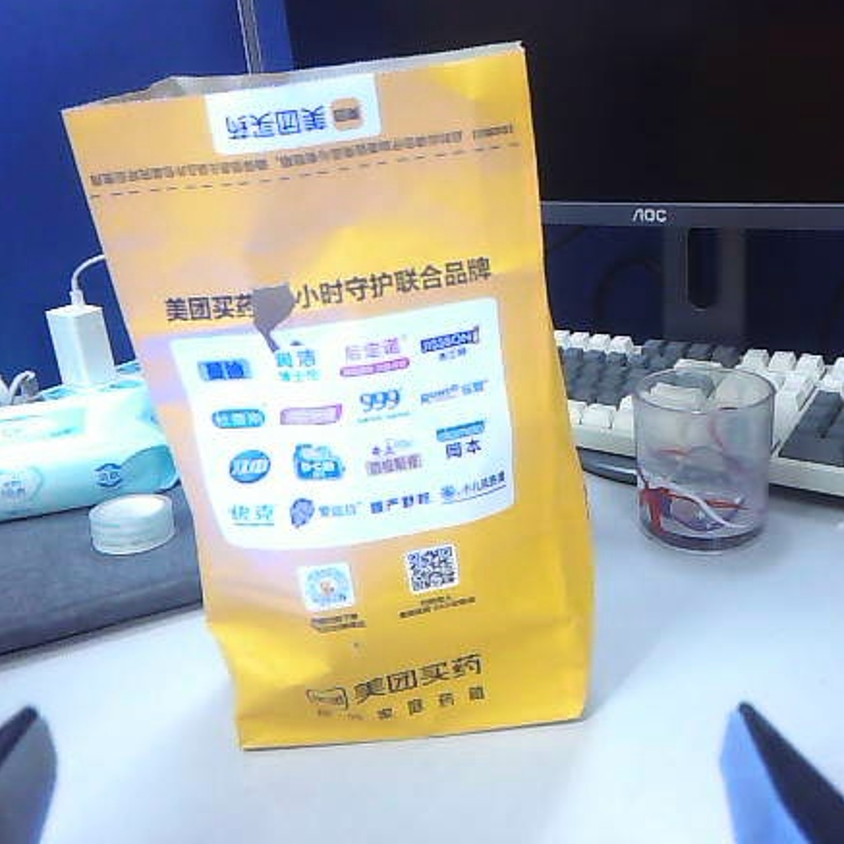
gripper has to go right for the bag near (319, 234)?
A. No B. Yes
A
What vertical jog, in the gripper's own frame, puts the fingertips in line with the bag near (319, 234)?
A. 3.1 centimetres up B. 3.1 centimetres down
B
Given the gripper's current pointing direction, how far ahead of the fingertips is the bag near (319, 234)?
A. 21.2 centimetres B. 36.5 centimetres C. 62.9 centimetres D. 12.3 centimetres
A
